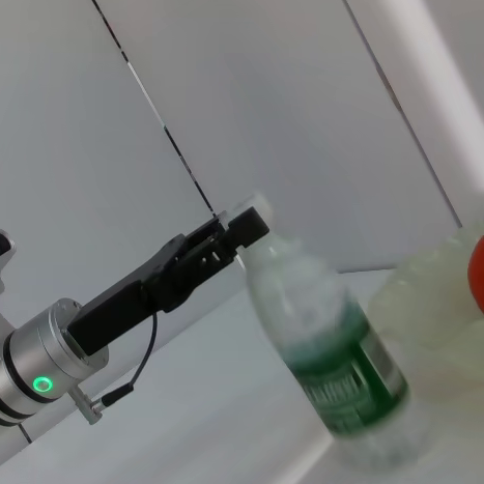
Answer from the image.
Input: How wide does the bottle at (321,334) measure, in centimetres? No need to be exact. Just the number.
Output: 6
Input: How long is the bottle at (321,334) from one end to the other, in centimetres? No need to be exact. Just the number.
Output: 16
